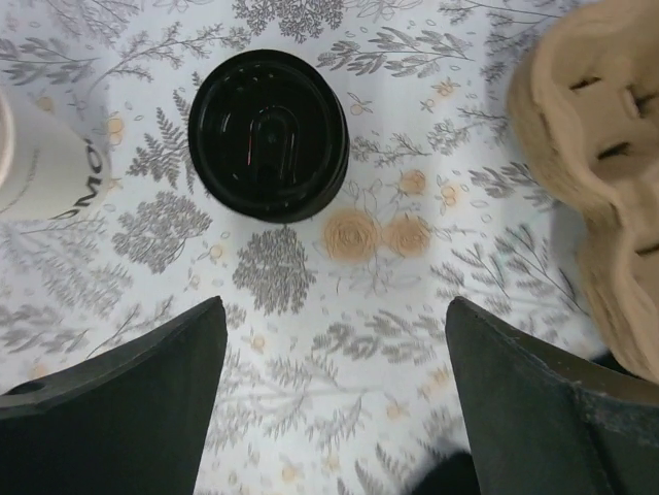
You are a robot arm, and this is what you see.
How far does the camera sit from the spot at pixel (x=269, y=386)? Tell me briefly.
Approximately 321 mm.

Give the depth of the brown cup carrier at (x=649, y=186) relative to the camera. Tell me briefly.
About 228 mm from the camera.

The spot at pixel (x=644, y=38) or the spot at pixel (x=221, y=31): which one is nearer the camera? Tell me briefly.
The spot at pixel (x=644, y=38).

is the spot at pixel (x=193, y=451) closer than 300 mm to the camera
Reply YES or NO.
YES

